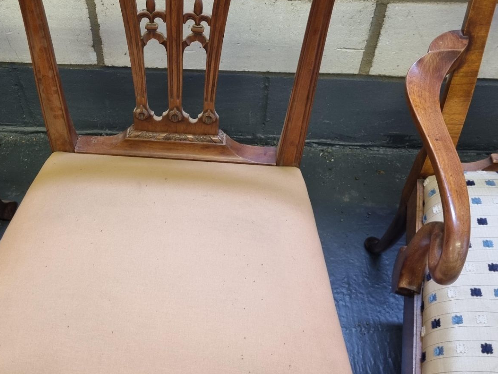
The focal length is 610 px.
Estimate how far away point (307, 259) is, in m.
0.919
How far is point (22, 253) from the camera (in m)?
0.917
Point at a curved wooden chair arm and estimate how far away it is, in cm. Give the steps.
Pixel: (448, 173)
Opposite edges: (436, 278), (443, 34)
Apparent size = sqrt((443 - 436)**2 + (278 - 34)**2) = 244 px
Physical size ~ 33.5 cm
Distance from the camera = focal length * physical size / apparent size = 610 * 33.5 / 244 = 83.8 cm
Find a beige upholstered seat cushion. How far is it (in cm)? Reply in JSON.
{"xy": [156, 311], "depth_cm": 84.7}
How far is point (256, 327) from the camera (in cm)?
83.3
